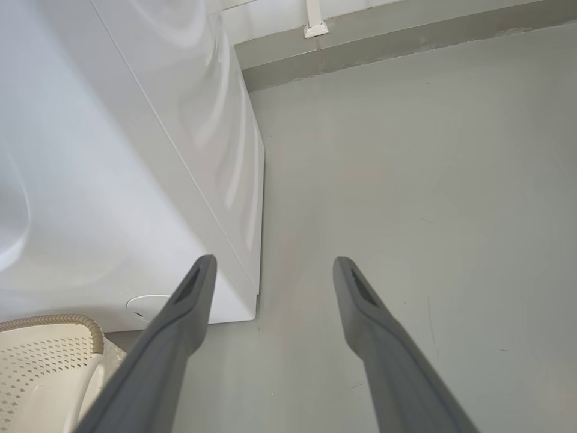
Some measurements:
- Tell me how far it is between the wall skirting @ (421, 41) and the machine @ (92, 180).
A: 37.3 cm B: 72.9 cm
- B
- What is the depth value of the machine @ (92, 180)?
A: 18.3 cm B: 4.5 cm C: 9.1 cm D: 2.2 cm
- A
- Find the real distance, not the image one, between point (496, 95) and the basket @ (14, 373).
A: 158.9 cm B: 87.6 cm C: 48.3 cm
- B
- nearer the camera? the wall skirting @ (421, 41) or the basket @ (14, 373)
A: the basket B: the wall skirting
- A
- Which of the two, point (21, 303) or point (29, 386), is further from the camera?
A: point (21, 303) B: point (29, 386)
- B
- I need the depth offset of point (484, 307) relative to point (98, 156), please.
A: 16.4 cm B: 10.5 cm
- A
